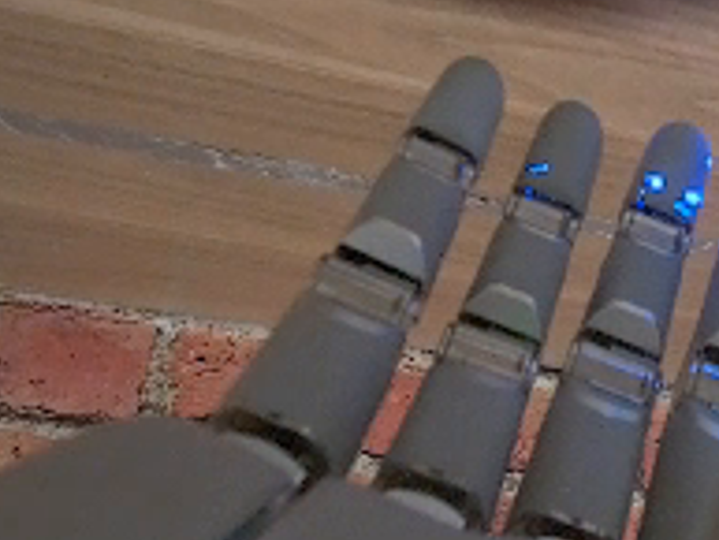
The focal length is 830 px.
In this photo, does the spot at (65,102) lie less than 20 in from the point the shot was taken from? yes
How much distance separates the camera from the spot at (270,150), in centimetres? 30.2 cm.
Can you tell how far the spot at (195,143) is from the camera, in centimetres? It's roughly 30.8 cm from the lens.
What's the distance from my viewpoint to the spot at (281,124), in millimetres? It's 281 mm away.
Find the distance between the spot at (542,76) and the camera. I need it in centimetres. Roughly 22.0 cm from the viewpoint.
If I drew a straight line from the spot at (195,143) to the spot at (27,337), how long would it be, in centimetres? About 30.3 cm apart.
